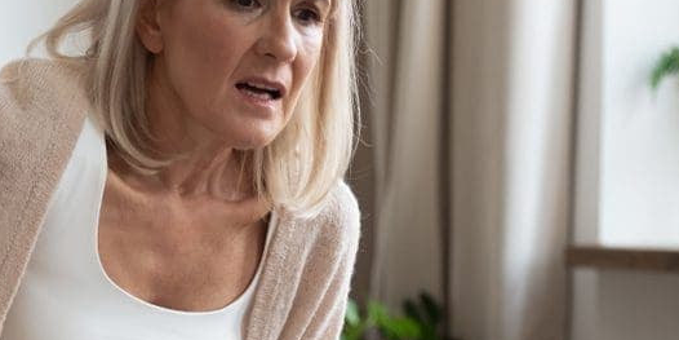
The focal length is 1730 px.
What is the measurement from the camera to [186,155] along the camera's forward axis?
1575mm

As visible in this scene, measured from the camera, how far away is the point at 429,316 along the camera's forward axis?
290cm

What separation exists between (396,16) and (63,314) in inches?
65.8

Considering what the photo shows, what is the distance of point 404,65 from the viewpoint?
2946 millimetres

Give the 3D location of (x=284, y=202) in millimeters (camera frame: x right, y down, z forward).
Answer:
(-51, 30, 1625)

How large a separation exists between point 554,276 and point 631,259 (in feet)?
0.81

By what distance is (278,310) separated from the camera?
1.61 metres

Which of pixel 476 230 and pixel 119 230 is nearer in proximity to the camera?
pixel 119 230

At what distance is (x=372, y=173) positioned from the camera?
124 inches

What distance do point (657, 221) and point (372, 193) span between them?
572 mm

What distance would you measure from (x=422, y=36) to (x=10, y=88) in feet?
4.94

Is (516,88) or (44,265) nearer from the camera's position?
(44,265)

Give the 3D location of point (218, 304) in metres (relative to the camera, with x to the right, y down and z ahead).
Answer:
(-0.11, 0.12, 1.58)

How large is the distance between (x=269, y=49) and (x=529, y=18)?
132cm

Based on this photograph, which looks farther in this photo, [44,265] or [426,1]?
[426,1]

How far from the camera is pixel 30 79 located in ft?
4.92

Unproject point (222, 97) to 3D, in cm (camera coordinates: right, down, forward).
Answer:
(-10, -6, 150)

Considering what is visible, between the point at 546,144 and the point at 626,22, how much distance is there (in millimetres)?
227

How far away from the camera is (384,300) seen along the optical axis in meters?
3.01

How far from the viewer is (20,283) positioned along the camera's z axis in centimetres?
142

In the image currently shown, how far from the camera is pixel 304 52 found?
154 cm
